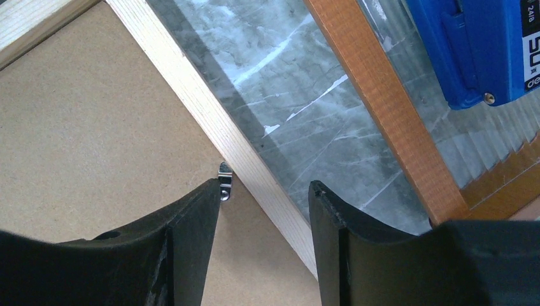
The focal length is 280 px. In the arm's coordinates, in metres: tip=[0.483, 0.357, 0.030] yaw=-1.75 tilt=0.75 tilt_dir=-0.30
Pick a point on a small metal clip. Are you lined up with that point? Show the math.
Small metal clip: pixel (225, 171)
Going straight down, the gripper lands at: (264, 186)
Offset right in the picture ≈ -0.021 m
Offset up in the picture ≈ 0.007 m
Picture right, in the arm's axes = (cos(yaw), sin(yaw)) = (cos(-1.75), sin(-1.75)) = (-0.178, -0.984)
Picture up, in the arm's axes = (-sin(yaw), cos(yaw)) = (0.984, -0.178)
Move = offset right · picture right + offset up · picture up = -0.021 · (-0.178, -0.984) + 0.007 · (0.984, -0.178) = (0.011, 0.019) m
Target = tip + move = (0.483, 0.357) + (0.011, 0.019) = (0.494, 0.376) m
Distance to move = √(0.011² + 0.019²) = 0.022 m
Lined up (within 0.02 m)? 0.022 ≥ 0.02, so no
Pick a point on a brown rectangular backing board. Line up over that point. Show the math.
Brown rectangular backing board: pixel (107, 150)
Going straight down, the gripper lands at: (264, 186)
Offset right in the picture ≈ -0.082 m
Offset up in the picture ≈ 0.021 m
Picture right, in the arm's axes = (cos(yaw), sin(yaw)) = (cos(-1.75), sin(-1.75)) = (-0.178, -0.984)
Picture up, in the arm's axes = (-sin(yaw), cos(yaw)) = (0.984, -0.178)
Move = offset right · picture right + offset up · picture up = -0.082 · (-0.178, -0.984) + 0.021 · (0.984, -0.178) = (0.035, 0.077) m
Target = tip + move = (0.483, 0.357) + (0.035, 0.077) = (0.518, 0.434) m
Distance to move = √(0.035² + 0.077²) = 0.085 m
Lined up to begin with (within 0.02 m)? 0.085 ≥ 0.02, so no
